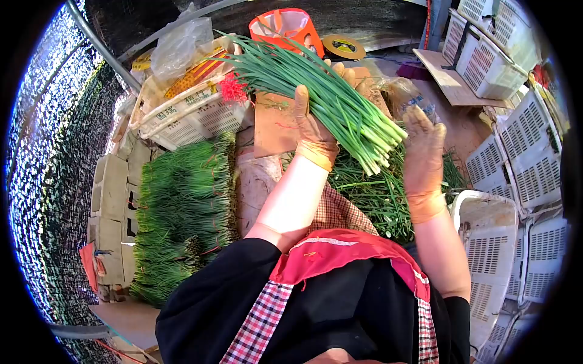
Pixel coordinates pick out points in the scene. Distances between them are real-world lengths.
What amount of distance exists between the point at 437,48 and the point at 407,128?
1312 millimetres

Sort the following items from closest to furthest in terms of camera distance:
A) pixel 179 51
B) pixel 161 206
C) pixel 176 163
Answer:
pixel 179 51 < pixel 161 206 < pixel 176 163

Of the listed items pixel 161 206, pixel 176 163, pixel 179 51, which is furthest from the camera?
pixel 176 163

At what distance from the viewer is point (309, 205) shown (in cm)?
29.8

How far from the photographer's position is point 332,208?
17.94 inches

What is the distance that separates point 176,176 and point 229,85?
0.645m

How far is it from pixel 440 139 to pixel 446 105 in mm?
1160

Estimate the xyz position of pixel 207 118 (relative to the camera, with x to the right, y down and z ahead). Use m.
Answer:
(-0.424, -0.293, 0.847)

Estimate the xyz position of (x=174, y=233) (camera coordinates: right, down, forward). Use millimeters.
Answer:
(-660, 318, 864)

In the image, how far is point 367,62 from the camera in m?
1.113

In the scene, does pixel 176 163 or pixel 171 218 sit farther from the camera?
pixel 176 163

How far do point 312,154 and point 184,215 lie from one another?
869mm

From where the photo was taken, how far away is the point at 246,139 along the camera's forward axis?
105.8cm

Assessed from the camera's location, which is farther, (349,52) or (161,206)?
(161,206)

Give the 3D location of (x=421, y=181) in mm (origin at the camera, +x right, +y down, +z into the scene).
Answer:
(184, 7, 219)

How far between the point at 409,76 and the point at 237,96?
1.088 metres

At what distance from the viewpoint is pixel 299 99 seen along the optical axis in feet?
0.800

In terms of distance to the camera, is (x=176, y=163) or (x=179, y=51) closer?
(x=179, y=51)

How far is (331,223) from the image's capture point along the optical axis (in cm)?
45.2

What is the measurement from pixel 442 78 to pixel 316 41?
0.715m

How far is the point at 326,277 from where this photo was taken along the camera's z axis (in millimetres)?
180

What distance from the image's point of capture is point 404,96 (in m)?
0.805

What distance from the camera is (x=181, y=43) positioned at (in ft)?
2.181
